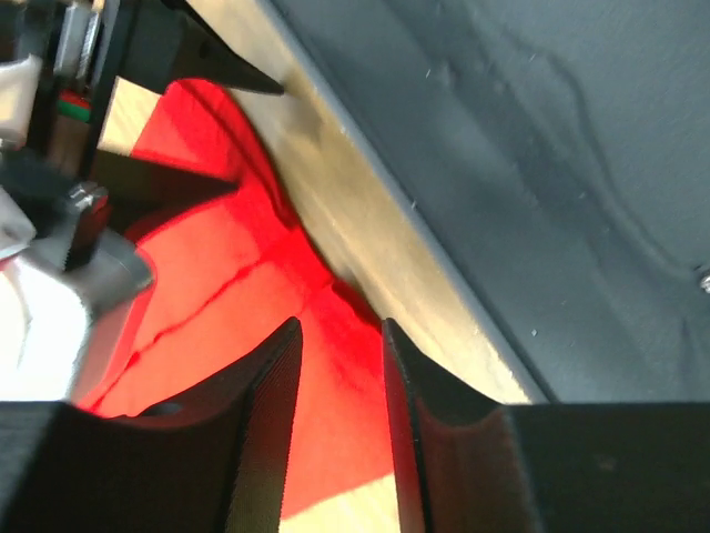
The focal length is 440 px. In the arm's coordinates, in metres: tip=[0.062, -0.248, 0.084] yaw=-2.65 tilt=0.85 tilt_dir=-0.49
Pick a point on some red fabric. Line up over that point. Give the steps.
Red fabric: at (240, 269)
Going straight down, the gripper lands at: (425, 284)
Gap right in the picture ≈ -0.122 m
Gap up in the picture ≈ -0.004 m
Picture right, in the arm's axes = (cos(yaw), sin(yaw)) = (cos(-2.65), sin(-2.65)) = (-0.882, -0.472)
Picture up, in the arm's axes = (-sin(yaw), cos(yaw)) = (0.472, -0.882)
Move = gap right * picture right + gap up * picture up = -0.122 * (-0.882, -0.472) + (-0.004) * (0.472, -0.882) = (0.106, 0.061) m
Goal = tip + move = (0.062, -0.248) + (0.106, 0.061) = (0.168, -0.187) m
Length of the move = sqrt(0.106^2 + 0.061^2) = 0.122 m
Lined up already (within 0.02 m)? 0.122 >= 0.02, so no
